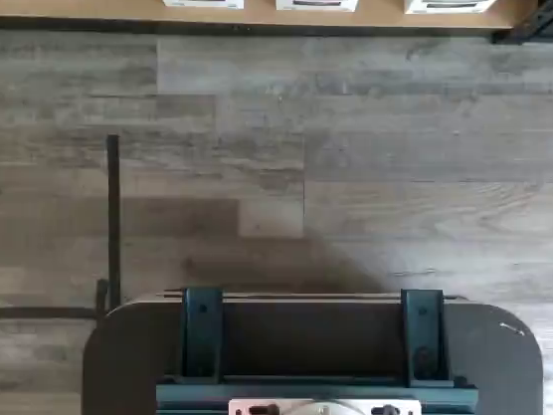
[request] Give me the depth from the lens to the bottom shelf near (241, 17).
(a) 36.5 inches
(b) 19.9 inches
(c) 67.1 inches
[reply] a
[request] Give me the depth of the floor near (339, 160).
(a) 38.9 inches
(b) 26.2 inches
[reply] a
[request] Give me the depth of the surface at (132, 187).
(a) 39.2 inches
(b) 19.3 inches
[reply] a
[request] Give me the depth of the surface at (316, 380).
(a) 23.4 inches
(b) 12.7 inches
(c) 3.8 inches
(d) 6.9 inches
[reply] a
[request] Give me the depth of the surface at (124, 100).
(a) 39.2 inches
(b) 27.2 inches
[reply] a
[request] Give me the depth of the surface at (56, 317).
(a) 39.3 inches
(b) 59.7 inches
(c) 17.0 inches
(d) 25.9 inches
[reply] a
